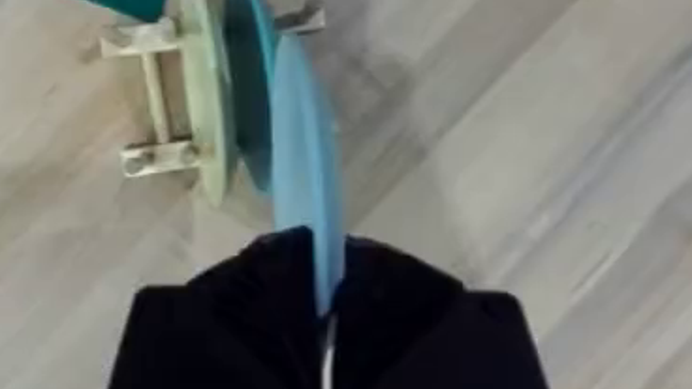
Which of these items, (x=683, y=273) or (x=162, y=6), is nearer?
(x=162, y=6)

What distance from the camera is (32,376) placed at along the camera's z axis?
15.97 inches

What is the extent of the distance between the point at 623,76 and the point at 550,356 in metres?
0.189

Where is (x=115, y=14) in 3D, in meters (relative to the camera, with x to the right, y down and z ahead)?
(-0.132, -0.103, 0.389)

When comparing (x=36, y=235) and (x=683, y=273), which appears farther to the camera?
(x=683, y=273)

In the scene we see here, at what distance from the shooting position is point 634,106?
1.479 feet

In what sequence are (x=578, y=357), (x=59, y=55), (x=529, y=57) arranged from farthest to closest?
(x=578, y=357) > (x=529, y=57) > (x=59, y=55)

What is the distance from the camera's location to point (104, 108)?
0.394 meters

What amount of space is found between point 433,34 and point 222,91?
7.01 inches

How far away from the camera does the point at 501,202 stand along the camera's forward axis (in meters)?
0.443

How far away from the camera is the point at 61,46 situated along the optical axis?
386mm

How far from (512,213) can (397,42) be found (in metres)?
0.132

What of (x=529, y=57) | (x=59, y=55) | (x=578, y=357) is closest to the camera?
(x=59, y=55)

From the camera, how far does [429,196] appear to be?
43.5 cm

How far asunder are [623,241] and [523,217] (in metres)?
0.072

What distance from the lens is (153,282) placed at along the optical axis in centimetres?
41.1

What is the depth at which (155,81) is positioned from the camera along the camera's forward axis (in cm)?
38.9

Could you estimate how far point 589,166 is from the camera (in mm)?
451

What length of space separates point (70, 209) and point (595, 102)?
13.02 inches

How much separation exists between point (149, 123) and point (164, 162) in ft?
0.091

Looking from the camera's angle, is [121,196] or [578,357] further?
[578,357]

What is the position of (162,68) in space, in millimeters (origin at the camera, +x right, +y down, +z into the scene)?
(-106, -73, 393)

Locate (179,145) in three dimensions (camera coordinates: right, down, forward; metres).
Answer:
(-0.095, -0.028, 0.389)
